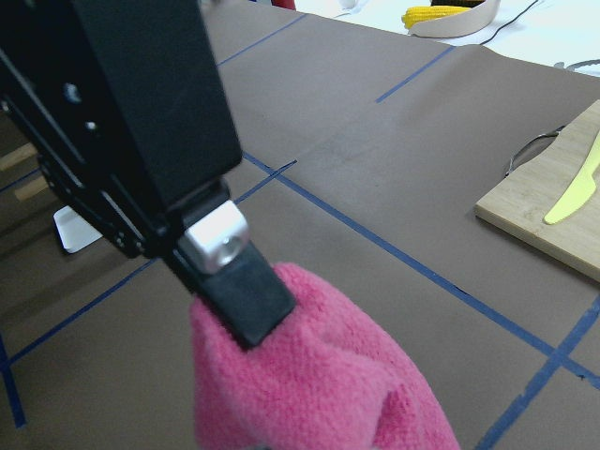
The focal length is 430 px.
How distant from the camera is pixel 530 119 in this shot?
56.6 centimetres

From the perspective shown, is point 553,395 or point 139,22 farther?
point 553,395

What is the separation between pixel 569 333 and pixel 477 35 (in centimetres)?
79.5

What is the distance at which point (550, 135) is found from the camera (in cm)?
53.3

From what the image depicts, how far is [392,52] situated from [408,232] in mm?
440

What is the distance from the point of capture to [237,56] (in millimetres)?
927

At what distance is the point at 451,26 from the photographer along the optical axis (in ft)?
3.142

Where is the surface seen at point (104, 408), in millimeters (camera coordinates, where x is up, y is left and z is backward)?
(-180, 192, -422)

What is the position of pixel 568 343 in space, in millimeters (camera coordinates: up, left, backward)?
(-100, -223, -361)

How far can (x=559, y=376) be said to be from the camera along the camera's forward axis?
0.345 meters

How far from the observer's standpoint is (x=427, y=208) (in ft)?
1.647

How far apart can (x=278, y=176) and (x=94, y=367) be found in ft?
1.069

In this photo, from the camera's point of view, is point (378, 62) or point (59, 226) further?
point (378, 62)

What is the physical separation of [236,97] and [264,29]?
0.297m

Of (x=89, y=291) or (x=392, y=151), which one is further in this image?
(x=392, y=151)

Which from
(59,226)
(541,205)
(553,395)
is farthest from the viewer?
(59,226)

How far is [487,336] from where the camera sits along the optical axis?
0.382 metres

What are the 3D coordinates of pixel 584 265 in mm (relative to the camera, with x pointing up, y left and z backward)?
(-38, -258, -394)

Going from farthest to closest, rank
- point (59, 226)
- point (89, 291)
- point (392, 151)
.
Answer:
point (59, 226)
point (392, 151)
point (89, 291)

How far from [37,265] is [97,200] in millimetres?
542

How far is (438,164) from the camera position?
1.800ft

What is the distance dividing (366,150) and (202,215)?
1.611 feet

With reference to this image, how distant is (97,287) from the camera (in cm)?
54.1
